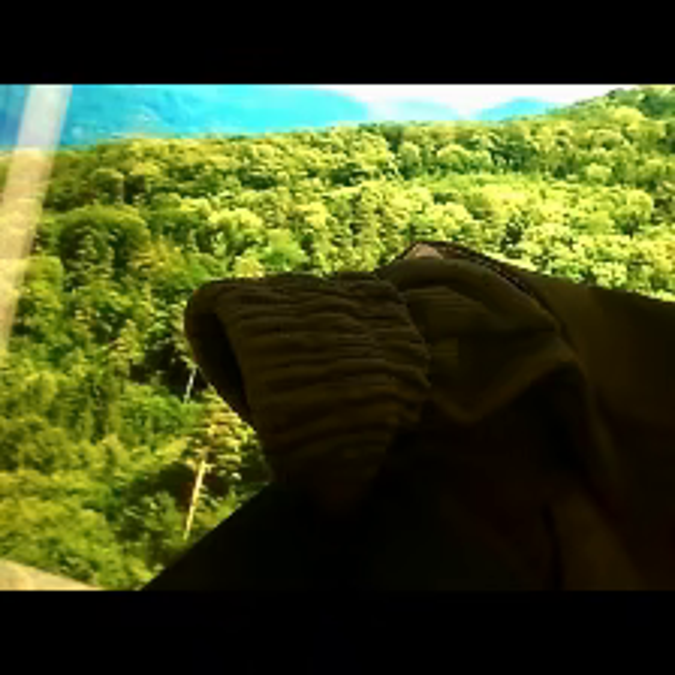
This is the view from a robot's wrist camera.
sensor-to-point (x=206, y=146) distance ... 39.2 cm.
depth of point (x=170, y=218) ... 39.2 cm.
depth to point (x=414, y=182) ... 35.6 cm.
estimated depth of point (x=185, y=408) ... 37.8 cm.
point (x=393, y=137) depth (from camera) ... 36.2 cm.
depth to point (x=70, y=474) ... 39.5 cm.
point (x=167, y=438) z-depth ... 38.0 cm.
